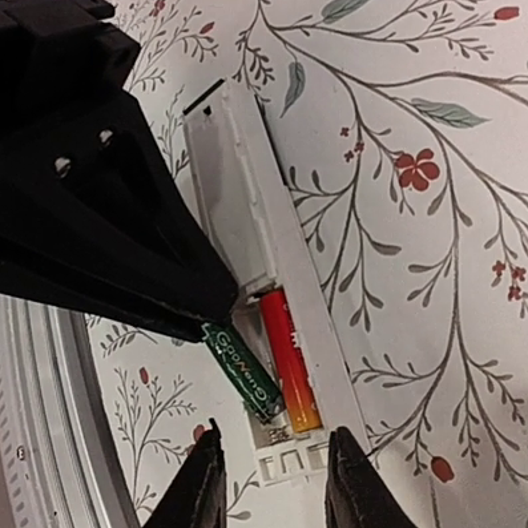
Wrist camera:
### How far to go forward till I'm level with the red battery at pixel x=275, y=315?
0.044 meters

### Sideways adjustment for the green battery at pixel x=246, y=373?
0.007 meters left

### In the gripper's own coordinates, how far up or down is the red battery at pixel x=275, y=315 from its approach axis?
0.004 meters up

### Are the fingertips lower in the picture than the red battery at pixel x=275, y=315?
yes

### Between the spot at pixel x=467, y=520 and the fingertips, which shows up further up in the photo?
the fingertips

